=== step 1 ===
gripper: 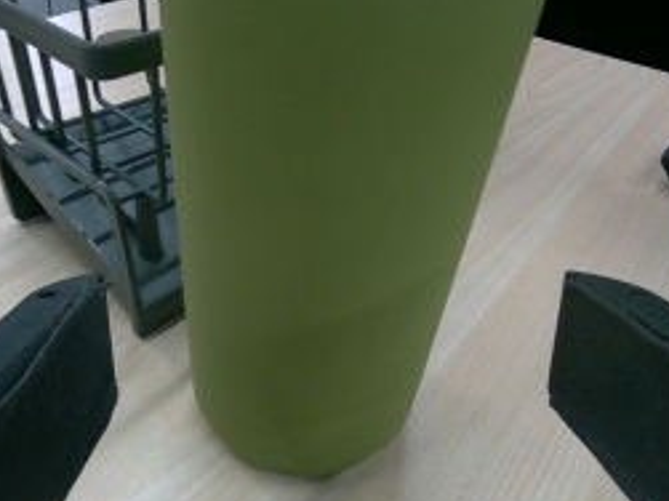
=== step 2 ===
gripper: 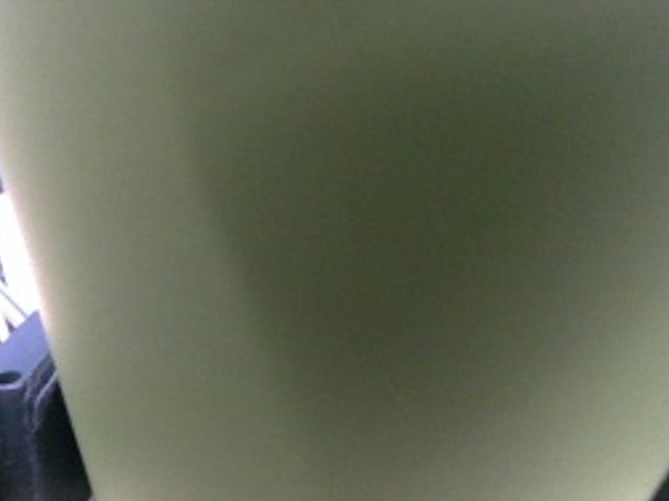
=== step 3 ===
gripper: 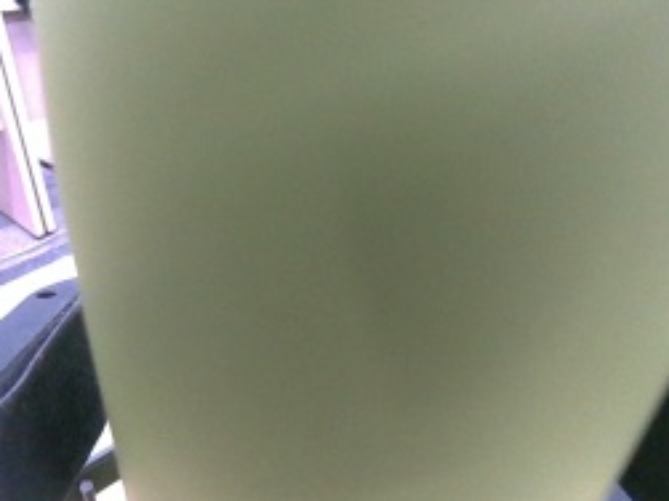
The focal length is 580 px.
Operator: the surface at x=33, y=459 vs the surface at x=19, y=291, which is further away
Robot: From the camera's viewpoint, the farther of the surface at x=33, y=459 and the surface at x=19, y=291 is the surface at x=19, y=291.
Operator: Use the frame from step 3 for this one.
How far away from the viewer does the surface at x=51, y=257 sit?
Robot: The surface at x=51, y=257 lies at roughly 154.3 centimetres from the camera.
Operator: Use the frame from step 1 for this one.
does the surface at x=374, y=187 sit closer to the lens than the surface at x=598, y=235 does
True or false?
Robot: True.
